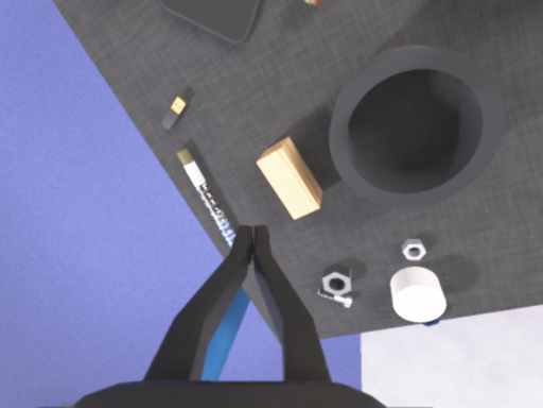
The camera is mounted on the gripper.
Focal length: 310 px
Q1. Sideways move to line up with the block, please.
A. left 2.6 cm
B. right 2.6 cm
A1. B

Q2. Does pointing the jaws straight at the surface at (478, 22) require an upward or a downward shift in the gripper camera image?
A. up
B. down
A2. A

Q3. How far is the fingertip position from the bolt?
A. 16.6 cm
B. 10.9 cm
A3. A

